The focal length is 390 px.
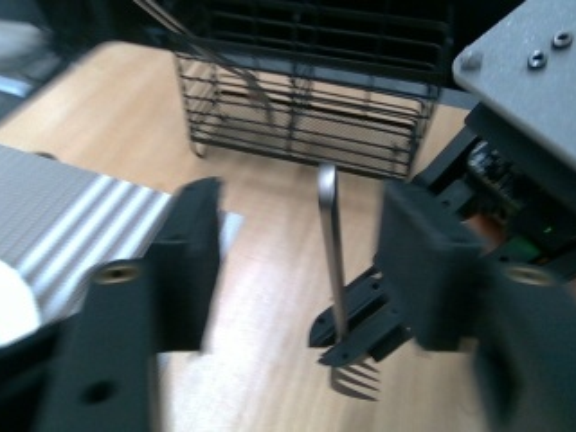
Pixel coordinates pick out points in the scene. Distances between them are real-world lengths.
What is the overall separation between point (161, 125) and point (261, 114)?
11.0 cm

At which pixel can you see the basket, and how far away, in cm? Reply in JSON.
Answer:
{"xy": [308, 108], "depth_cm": 43.0}

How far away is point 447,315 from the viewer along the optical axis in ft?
0.269

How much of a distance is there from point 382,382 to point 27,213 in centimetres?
32.6

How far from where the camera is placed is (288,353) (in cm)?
26.8

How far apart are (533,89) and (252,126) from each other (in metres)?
0.326

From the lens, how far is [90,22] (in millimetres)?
1717

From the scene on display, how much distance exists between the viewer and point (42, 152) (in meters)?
0.391

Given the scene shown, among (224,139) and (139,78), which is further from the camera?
(139,78)

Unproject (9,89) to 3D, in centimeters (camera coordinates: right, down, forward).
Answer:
(-115.8, -52.9, 157.6)

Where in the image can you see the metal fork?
(333, 270)

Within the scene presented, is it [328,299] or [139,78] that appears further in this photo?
[139,78]

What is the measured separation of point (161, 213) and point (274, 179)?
109mm

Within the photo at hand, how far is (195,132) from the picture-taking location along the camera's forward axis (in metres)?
0.407

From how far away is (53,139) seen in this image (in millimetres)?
404

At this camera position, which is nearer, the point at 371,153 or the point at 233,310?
the point at 233,310

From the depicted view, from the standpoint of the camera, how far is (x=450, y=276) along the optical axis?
0.078 m

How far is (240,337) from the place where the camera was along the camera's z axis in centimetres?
27.4

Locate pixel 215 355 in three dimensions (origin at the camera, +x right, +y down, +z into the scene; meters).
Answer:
(-0.050, 0.095, 0.265)
